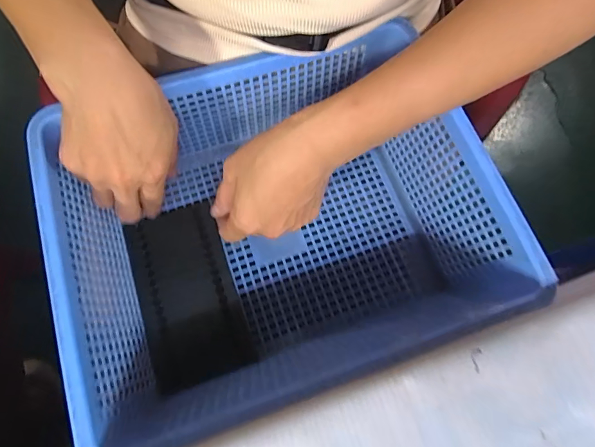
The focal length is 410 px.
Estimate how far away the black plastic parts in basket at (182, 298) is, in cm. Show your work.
Opposite edges: (157, 216), (213, 380)
Physical size ~ 14.4 cm
Size in the image = sqrt((213 - 157)**2 + (380 - 216)**2) = 173 px
Depth = focal length * physical size / size in the image = 410 * 14.4 / 173 = 34.1 cm
